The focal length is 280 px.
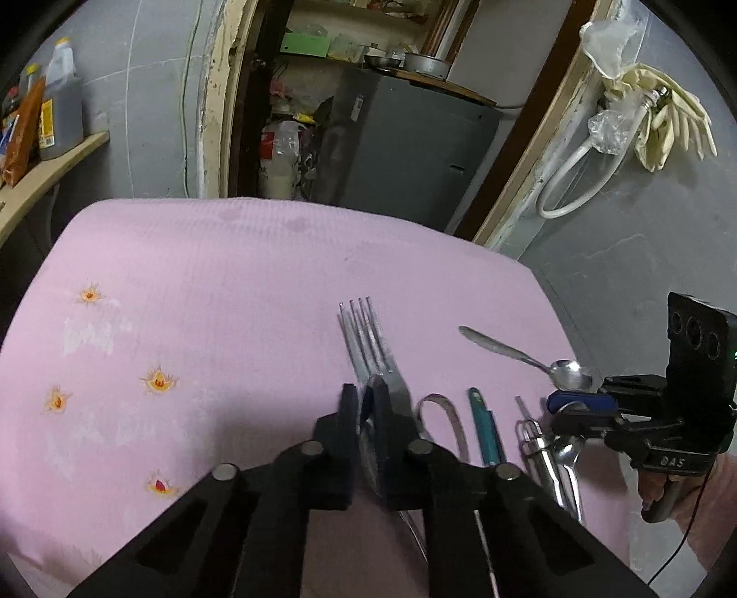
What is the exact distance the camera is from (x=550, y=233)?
24.74 inches

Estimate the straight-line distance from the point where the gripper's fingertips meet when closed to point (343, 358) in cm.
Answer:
2.3

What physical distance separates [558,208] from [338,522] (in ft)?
2.627

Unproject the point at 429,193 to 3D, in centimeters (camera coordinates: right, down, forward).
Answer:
(24.6, -47.8, 97.1)

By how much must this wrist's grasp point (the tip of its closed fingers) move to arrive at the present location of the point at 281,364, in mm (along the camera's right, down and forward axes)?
(-40, -14, 1)

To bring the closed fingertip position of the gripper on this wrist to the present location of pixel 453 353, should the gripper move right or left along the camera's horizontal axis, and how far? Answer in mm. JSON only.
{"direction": "right", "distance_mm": 56}

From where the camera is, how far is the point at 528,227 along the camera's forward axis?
2.164 ft

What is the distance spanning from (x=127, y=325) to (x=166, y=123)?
0.471 metres

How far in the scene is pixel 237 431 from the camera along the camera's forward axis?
0.107m

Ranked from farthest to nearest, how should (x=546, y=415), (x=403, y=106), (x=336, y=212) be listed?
(x=403, y=106) → (x=336, y=212) → (x=546, y=415)

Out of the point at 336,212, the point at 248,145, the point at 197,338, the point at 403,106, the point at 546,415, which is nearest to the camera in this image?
the point at 197,338

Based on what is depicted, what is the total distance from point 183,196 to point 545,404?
0.657 meters

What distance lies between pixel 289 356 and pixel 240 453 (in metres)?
0.053

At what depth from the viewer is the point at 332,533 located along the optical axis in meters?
0.093

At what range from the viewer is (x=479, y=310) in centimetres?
20.4

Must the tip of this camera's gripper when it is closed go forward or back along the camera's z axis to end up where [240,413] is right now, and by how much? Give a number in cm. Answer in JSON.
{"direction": "back", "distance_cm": 1.9}

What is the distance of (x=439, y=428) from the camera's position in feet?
0.451

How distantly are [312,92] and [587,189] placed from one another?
5.030 ft

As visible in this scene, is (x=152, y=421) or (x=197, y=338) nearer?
(x=152, y=421)

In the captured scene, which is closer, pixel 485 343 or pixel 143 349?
pixel 143 349

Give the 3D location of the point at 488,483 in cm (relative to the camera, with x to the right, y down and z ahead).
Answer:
(3.5, 4.6, 6.5)

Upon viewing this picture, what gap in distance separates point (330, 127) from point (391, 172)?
442 mm

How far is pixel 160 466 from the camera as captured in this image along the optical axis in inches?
3.33

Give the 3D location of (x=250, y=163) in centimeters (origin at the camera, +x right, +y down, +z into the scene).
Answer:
(-53.6, -73.9, 111.2)

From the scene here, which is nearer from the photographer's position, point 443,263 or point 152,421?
point 152,421

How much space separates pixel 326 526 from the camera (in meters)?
0.094

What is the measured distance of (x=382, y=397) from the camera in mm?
111
